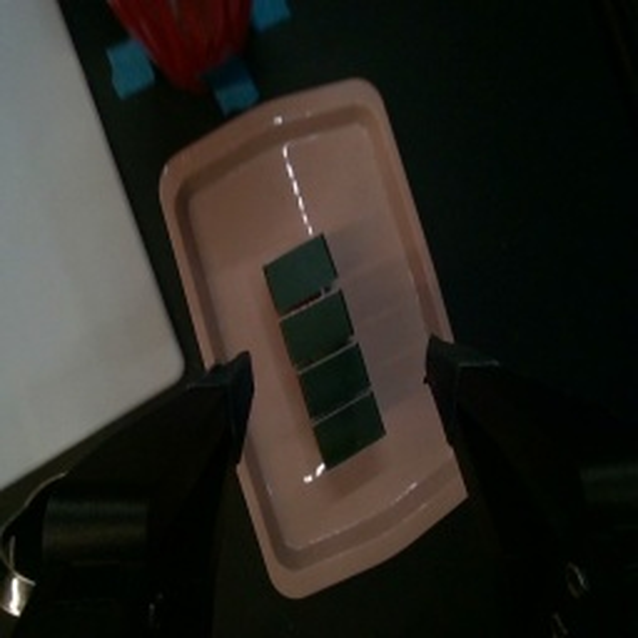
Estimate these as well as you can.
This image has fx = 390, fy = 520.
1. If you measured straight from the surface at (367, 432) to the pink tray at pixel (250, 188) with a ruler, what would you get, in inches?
around 5.3 in
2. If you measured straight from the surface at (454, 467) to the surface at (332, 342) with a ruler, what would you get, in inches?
around 4.4 in
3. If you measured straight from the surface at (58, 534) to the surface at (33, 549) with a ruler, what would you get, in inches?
around 8.3 in
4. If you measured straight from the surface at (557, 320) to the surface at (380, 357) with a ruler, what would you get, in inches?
around 5.4 in
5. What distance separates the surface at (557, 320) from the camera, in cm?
around 28.2 cm
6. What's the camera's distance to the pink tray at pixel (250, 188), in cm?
around 24.6 cm
